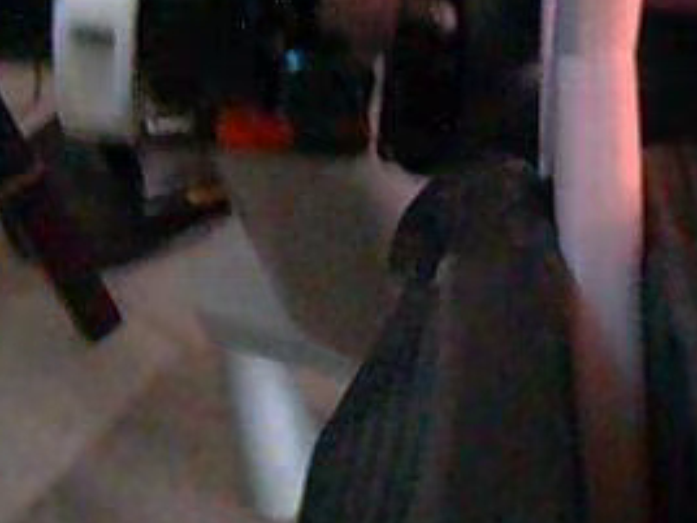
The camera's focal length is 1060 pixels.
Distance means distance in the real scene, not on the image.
The distance of the spot at pixel 472,271 from the spot at pixel 172,22 is about 0.096 metres.
Straight-line distance, the spot at pixel 115,373 to the spot at pixel 178,487: 0.149 metres.
Comparing the spot at pixel 604,368 and the spot at pixel 115,373, the more distant object is the spot at pixel 115,373.
The distance separating the spot at pixel 630,480 and the spot at pixel 183,370 is roughly 1.031 metres.
The spot at pixel 178,487 is farther from the camera than the spot at pixel 630,480 by 0.939 metres.
The distance from the camera to the spot at pixel 183,370 comes out to 1.083 metres.
The spot at pixel 172,22 has a depth from the camera of 0.153 metres.
